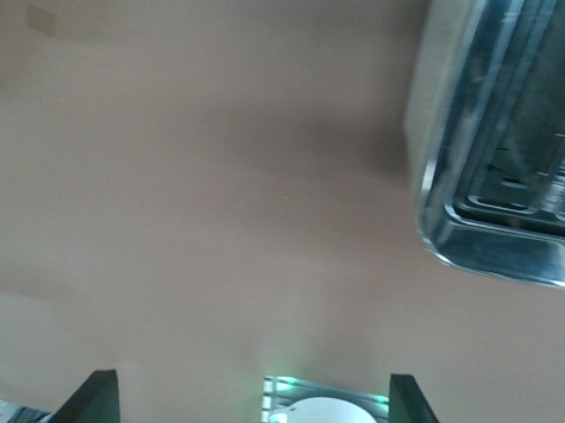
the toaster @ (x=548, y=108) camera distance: 26.0 centimeters.
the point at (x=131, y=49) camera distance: 45.2 centimeters.
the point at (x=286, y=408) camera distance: 69.2 centimeters.
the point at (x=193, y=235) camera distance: 56.3 centimeters.
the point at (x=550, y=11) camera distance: 21.6 centimeters.
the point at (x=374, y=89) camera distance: 42.8 centimeters.
